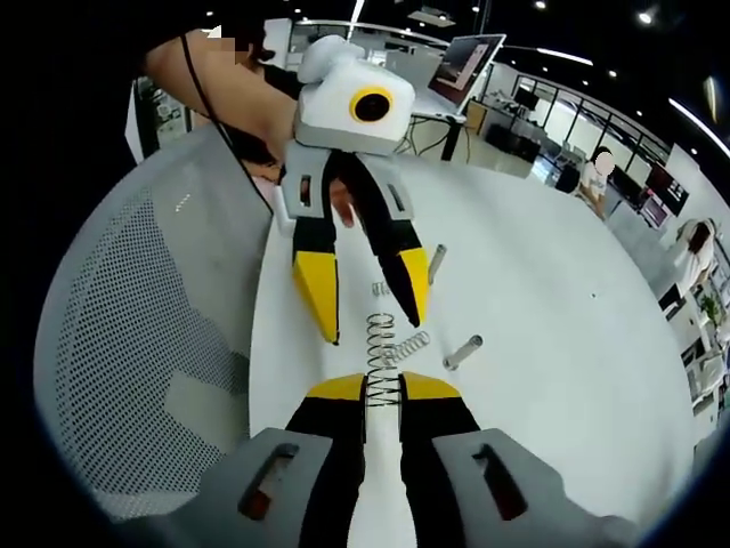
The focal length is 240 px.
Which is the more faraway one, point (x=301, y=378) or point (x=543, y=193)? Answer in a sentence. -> Depth comparison of point (x=301, y=378) and point (x=543, y=193): the farther is point (x=543, y=193).
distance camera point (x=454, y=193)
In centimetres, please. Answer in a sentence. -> In camera coordinates, point (x=454, y=193) has a depth of 48.4 cm.
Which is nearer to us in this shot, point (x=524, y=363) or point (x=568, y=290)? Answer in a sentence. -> Measured from the camera, the closer of point (x=524, y=363) and point (x=568, y=290) is point (x=524, y=363).
